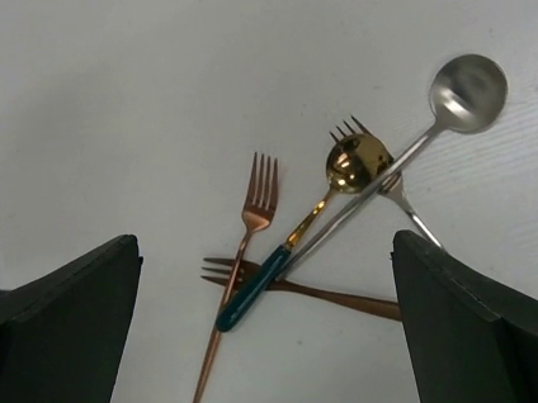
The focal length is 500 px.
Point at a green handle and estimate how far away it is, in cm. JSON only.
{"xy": [256, 285], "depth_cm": 37.1}
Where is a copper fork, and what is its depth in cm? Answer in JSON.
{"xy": [262, 193], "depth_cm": 38.9}
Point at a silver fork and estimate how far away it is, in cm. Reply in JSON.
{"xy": [391, 190], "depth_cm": 35.3}
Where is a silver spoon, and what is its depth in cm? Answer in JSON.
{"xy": [471, 89], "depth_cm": 32.1}
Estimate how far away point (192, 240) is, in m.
0.41
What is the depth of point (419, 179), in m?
0.35
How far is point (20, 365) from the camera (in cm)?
8.2
